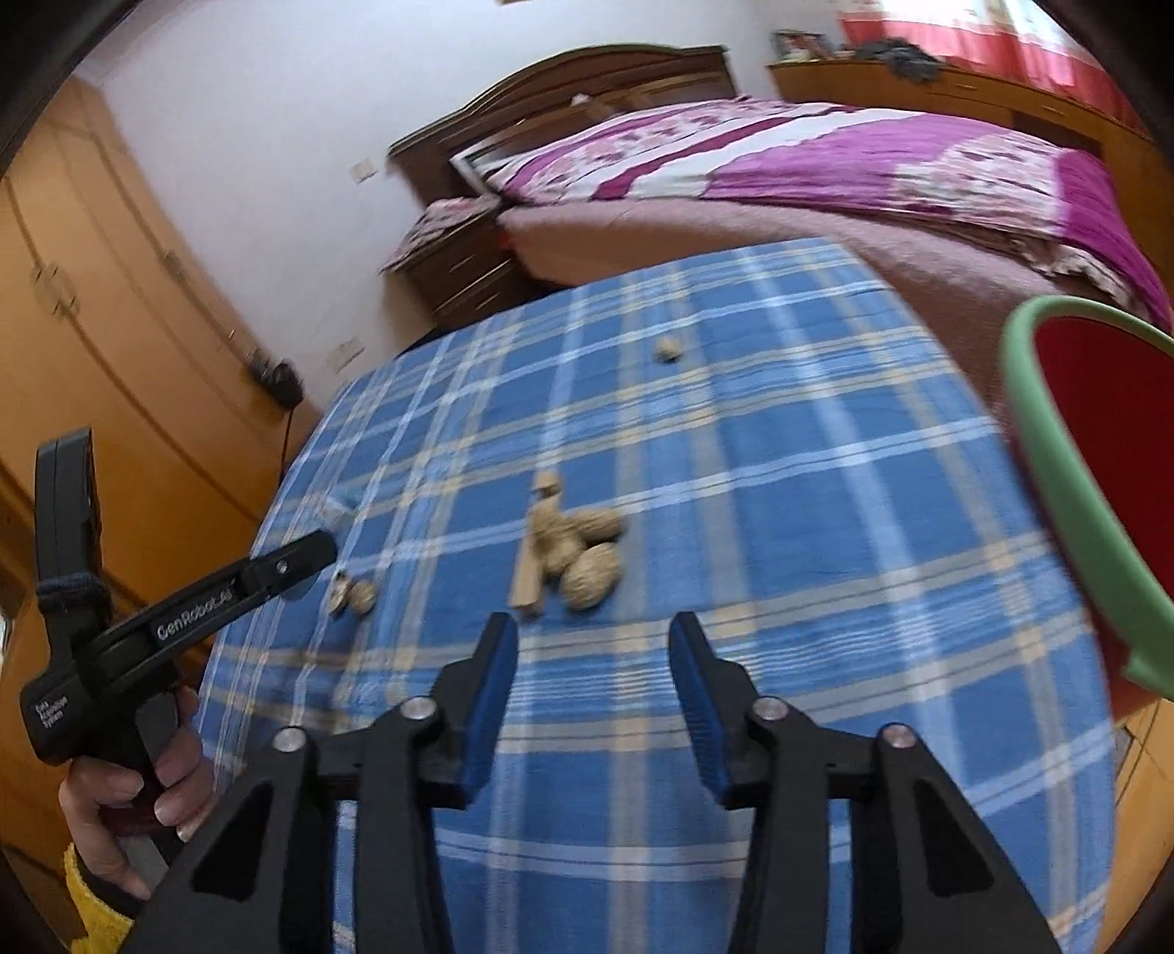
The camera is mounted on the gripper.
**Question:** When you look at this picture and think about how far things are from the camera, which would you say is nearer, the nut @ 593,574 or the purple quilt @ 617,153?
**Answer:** the nut

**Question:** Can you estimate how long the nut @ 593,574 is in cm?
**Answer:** about 3.0 cm

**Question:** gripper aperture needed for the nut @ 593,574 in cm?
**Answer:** about 1.8 cm

